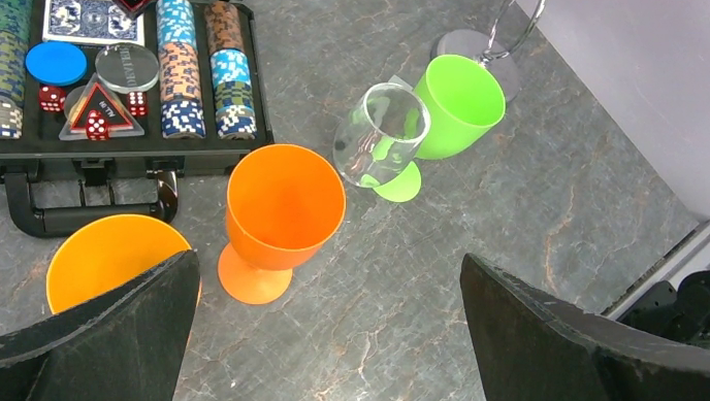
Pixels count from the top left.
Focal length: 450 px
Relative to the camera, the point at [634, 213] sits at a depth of 681mm.
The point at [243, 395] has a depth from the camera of 392mm.
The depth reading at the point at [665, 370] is 59mm.
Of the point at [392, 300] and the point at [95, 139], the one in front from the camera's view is the point at [95, 139].
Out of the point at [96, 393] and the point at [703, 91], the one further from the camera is the point at [703, 91].
